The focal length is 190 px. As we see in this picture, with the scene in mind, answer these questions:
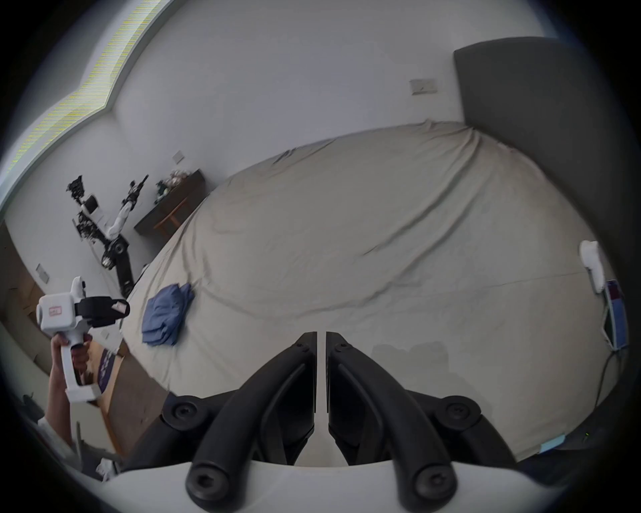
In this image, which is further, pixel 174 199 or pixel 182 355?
pixel 174 199

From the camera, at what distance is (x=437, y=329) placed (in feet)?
0.721

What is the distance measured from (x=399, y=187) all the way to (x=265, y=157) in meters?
1.259

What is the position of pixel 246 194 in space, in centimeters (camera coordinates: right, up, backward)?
(-38.5, 32.5, -91.0)

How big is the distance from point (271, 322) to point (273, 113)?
1384 mm

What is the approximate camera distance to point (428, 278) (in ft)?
0.911

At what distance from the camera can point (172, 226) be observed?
137.2 cm

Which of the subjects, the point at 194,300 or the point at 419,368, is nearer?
the point at 419,368

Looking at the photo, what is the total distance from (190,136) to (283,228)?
1.651 m

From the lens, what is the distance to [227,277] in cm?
47.2

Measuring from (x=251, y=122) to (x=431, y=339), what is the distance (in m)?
1.600

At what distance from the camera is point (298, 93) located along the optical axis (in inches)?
37.21

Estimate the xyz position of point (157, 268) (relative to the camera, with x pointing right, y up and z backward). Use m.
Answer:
(-0.887, -0.060, -0.782)

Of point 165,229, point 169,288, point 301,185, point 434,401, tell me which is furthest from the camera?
point 165,229

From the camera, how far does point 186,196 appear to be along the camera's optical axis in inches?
55.44

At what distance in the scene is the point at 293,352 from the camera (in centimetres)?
8.3

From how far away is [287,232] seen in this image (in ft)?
1.675

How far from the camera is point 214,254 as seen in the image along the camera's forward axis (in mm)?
594

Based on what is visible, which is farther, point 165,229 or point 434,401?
point 165,229

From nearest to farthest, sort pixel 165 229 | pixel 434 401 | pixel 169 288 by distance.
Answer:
1. pixel 434 401
2. pixel 169 288
3. pixel 165 229

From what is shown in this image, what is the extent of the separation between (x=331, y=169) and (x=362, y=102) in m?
0.678

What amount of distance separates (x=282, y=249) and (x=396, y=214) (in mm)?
288

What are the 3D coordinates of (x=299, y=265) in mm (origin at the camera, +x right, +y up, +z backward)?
(-44, -17, -407)
